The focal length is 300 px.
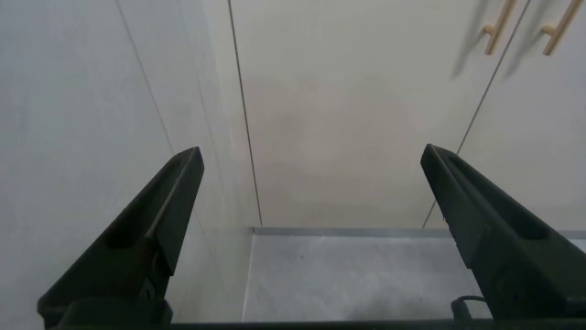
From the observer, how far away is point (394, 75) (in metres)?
0.426

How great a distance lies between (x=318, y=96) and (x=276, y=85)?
0.216 ft

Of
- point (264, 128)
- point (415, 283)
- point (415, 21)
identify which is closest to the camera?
point (415, 21)

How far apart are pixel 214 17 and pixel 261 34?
6.6 centimetres

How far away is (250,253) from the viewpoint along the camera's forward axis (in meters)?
0.765

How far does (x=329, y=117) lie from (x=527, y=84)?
0.289 meters

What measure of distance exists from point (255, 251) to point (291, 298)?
14.8cm

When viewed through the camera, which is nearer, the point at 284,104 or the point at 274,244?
the point at 284,104

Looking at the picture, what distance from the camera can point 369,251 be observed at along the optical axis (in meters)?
0.782

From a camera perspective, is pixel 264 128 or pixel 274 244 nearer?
pixel 264 128

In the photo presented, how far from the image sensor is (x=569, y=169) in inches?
20.88

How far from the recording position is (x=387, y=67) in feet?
1.375

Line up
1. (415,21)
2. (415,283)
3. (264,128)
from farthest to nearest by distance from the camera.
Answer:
(415,283)
(264,128)
(415,21)

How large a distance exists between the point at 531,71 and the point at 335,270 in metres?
0.564

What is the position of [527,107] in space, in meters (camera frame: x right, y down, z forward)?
(0.359, -0.093, 0.451)

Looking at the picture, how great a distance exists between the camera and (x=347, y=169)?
568 mm

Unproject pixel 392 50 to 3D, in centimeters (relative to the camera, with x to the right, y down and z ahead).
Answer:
(13.5, -15.9, 40.2)

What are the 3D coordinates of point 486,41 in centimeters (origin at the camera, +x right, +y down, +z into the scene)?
(25.5, -16.6, 38.8)

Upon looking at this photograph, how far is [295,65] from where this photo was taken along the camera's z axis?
43.3 cm

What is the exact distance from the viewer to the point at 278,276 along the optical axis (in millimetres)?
741

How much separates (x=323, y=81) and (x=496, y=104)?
0.265 metres

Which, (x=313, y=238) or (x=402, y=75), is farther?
(x=313, y=238)

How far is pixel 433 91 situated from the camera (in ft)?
1.435
